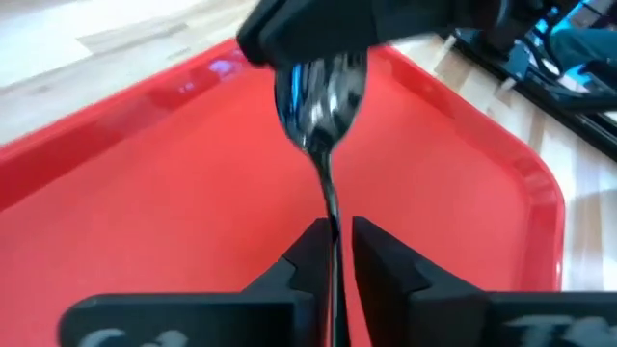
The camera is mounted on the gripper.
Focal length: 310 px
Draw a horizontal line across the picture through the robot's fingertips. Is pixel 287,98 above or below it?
above
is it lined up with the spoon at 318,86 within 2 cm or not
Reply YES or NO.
NO
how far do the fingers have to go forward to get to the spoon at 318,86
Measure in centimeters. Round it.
2
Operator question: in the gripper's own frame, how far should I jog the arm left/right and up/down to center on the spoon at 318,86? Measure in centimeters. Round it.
left: 1 / up: 5
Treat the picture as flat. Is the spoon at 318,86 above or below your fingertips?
above
